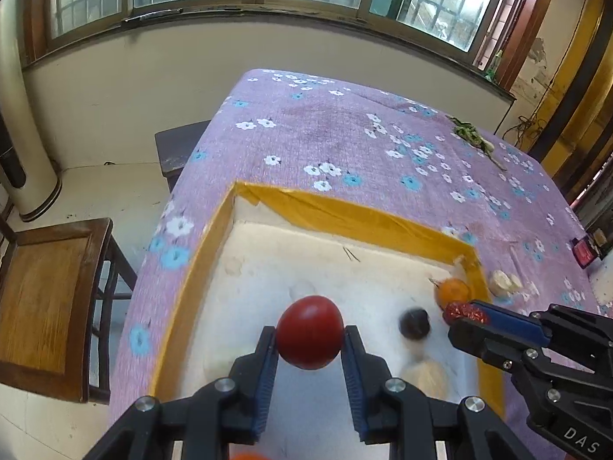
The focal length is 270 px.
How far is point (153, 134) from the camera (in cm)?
115.7
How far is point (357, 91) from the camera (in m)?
0.471
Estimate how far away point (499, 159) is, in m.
0.484
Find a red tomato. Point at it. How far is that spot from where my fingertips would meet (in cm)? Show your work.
Where the fingertips would meet: at (307, 333), depth ≈ 13.1 cm
Red tomato: at (311, 326), depth ≈ 10.4 cm
Ahead = object depth − fingertip depth = 10.4 − 13.1 = -2.7 cm
Right of the fingertips ≈ 0.2 cm
Down from the fingertips ≈ -1.0 cm
Total distance = √(ahead² + right² + down²) = √((-2.7)² + 0.2² + (-1.0)²) = 2.9 cm
